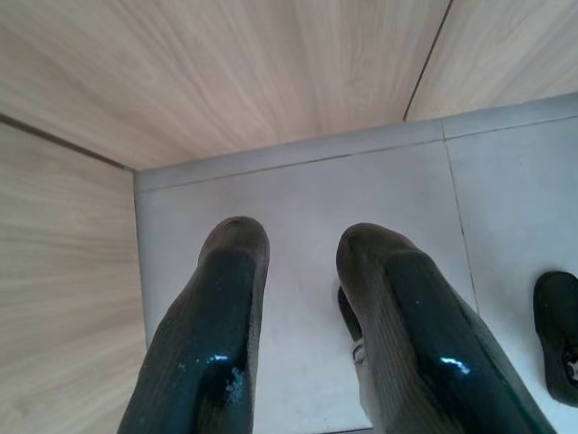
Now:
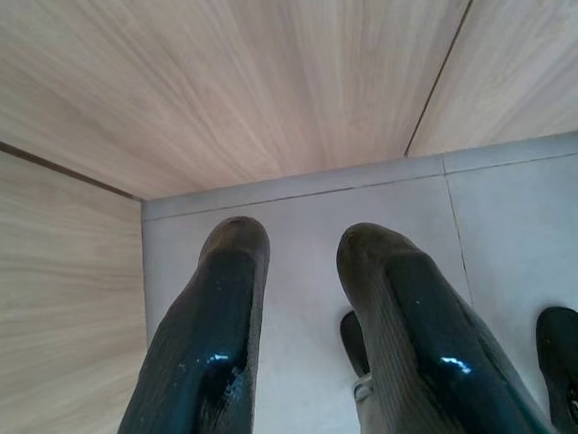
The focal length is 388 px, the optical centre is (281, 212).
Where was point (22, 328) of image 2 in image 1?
[14, 299]
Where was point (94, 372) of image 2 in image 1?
[91, 343]
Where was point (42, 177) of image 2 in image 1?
[27, 145]
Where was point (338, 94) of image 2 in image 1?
[335, 49]
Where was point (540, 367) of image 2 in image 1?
[536, 330]
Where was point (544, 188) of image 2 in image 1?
[544, 152]
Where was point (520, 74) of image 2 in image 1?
[526, 25]
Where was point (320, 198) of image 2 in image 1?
[316, 166]
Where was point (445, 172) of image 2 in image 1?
[445, 138]
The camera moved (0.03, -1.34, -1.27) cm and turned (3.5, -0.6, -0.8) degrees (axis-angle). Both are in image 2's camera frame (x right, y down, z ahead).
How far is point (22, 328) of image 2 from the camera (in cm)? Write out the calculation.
Same point in image 1: (14, 299)
Lens distortion: small
With the camera's turn undone = (14, 299) rotated by (-3.5, 0.6, 0.8) degrees = (15, 320)
Disparity in y = 320 − 328 = -8 px, too small to triangulate
Estimated depth ≈ 43.8 cm
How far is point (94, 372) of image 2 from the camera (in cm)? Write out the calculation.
Same point in image 1: (91, 343)
Lens distortion: small
With the camera's turn undone = (91, 343) rotated by (-3.5, 0.6, 0.8) degrees = (90, 367)
Disparity in y = 367 − 372 = -5 px, too small to triangulate
Estimated depth ≈ 54.3 cm
